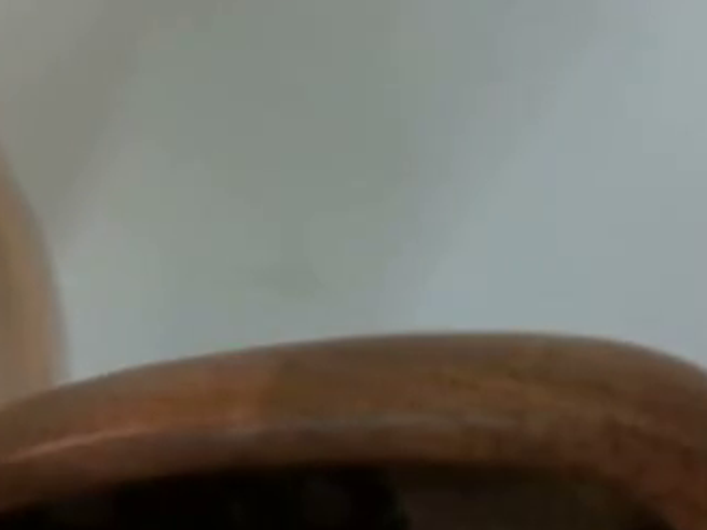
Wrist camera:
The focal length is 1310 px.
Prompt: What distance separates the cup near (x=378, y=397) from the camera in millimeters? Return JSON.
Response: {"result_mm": 105}

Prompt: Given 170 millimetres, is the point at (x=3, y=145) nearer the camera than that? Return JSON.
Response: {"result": false}

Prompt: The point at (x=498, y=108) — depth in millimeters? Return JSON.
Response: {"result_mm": 370}

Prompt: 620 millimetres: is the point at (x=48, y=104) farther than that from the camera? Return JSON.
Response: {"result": false}

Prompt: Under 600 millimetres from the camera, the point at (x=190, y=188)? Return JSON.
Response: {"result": true}

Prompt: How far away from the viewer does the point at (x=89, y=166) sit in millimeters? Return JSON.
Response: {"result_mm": 340}

